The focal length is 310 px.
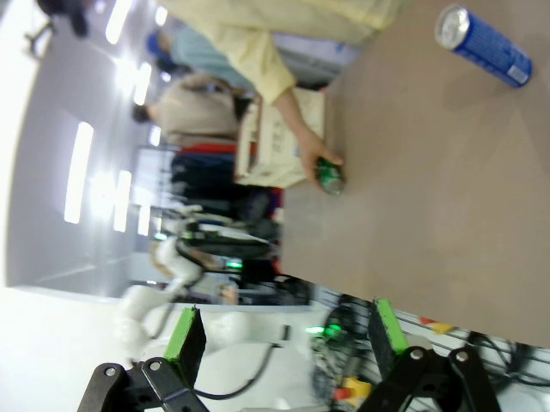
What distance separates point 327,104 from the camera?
89.4cm

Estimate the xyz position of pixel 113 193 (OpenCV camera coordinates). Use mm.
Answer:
(-2196, -258, 3728)

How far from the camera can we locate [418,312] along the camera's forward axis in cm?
44.7

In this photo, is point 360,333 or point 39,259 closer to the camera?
point 360,333

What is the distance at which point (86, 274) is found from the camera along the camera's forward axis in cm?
302.4

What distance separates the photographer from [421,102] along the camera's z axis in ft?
1.582

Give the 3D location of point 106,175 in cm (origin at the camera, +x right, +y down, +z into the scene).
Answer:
(-216.1, -47.1, 349.8)

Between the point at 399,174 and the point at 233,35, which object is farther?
the point at 233,35

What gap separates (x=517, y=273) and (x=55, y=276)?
10.551 ft

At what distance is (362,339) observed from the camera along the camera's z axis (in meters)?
0.781

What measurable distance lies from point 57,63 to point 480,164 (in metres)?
3.141

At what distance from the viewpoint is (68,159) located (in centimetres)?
259.5

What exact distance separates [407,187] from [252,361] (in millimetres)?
1469

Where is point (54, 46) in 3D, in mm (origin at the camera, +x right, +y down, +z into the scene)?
(-2000, -1483, 1972)

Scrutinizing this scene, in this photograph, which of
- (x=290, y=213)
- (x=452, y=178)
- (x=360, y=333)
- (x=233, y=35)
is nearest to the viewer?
(x=452, y=178)

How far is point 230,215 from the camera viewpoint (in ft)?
7.015

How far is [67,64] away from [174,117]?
1306 mm

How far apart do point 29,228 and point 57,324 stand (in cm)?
107.5

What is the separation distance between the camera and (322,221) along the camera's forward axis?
0.855 m

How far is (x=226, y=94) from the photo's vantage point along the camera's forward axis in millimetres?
2651

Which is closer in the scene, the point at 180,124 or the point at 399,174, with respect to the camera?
the point at 399,174

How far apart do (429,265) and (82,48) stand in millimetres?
3439

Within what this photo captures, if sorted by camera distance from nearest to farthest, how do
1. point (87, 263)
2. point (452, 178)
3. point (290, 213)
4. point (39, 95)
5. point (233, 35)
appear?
point (452, 178) < point (233, 35) < point (290, 213) < point (39, 95) < point (87, 263)
